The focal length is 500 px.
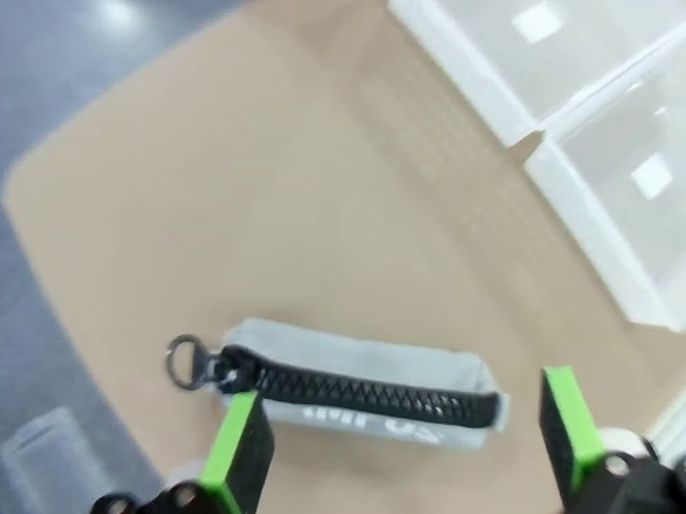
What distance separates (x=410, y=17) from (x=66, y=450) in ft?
4.656

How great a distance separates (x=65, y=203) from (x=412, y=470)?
15.72 inches

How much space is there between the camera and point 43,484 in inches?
47.21

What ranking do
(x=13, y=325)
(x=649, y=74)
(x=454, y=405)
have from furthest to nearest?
(x=13, y=325) > (x=649, y=74) > (x=454, y=405)

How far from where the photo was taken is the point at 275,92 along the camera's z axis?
445 mm

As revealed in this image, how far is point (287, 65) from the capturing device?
450 millimetres

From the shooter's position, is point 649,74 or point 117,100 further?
point 649,74

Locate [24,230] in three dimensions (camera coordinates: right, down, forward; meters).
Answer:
(-0.308, -0.024, 0.412)

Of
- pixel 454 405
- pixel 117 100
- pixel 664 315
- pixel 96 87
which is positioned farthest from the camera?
pixel 96 87

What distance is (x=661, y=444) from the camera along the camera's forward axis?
555 mm

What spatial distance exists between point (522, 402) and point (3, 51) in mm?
1914

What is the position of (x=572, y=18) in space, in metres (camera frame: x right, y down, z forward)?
(0.259, -0.272, 0.479)

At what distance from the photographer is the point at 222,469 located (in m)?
0.104

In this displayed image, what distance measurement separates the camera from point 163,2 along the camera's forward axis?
1446 mm

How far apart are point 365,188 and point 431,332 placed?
13.9 centimetres

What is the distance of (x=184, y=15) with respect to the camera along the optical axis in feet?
4.732

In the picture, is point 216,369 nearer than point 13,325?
Yes

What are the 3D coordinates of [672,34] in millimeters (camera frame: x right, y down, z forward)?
(343, -234, 404)

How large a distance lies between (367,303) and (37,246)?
1.030 ft

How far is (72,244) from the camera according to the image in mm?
414

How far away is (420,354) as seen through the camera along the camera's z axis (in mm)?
419

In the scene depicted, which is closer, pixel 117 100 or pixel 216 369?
pixel 216 369

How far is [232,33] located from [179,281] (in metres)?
0.246
